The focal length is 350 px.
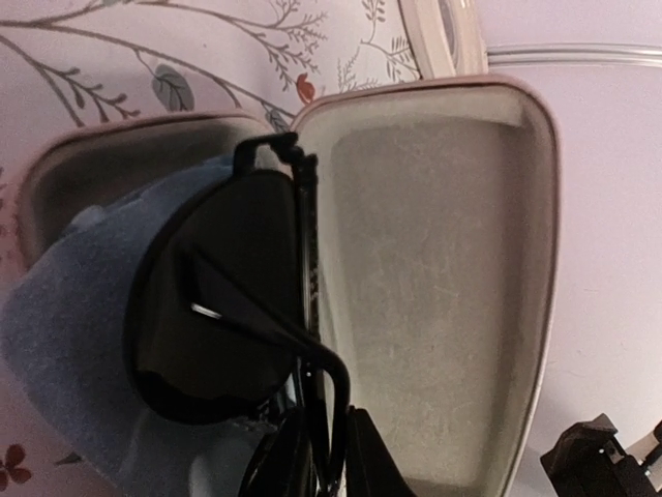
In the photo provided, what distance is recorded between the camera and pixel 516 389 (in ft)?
0.282

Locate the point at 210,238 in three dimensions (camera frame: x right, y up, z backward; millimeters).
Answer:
(-24, 1, -69)

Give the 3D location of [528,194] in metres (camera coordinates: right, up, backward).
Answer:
(0.043, 0.011, -0.067)

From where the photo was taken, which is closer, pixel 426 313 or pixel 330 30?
pixel 426 313

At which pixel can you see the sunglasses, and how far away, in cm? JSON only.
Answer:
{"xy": [222, 312], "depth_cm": 7.3}

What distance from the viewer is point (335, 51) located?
0.434 feet

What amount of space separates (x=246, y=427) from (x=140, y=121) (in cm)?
8.5

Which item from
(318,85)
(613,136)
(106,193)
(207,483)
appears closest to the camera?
(106,193)

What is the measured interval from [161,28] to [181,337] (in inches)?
2.88

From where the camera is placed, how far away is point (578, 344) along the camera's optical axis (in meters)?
0.484

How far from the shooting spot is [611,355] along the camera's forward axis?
447 mm

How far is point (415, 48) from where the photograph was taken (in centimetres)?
19.9

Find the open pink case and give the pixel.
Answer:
[434, 291]

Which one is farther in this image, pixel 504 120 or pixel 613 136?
pixel 613 136

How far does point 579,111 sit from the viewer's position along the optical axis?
19.25 inches

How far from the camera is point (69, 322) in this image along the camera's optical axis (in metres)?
0.050

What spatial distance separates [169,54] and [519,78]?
676 mm

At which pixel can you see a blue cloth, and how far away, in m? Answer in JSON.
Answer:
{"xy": [72, 331], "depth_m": 0.050}

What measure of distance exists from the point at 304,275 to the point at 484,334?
0.168 ft

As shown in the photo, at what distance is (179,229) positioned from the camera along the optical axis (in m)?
0.063
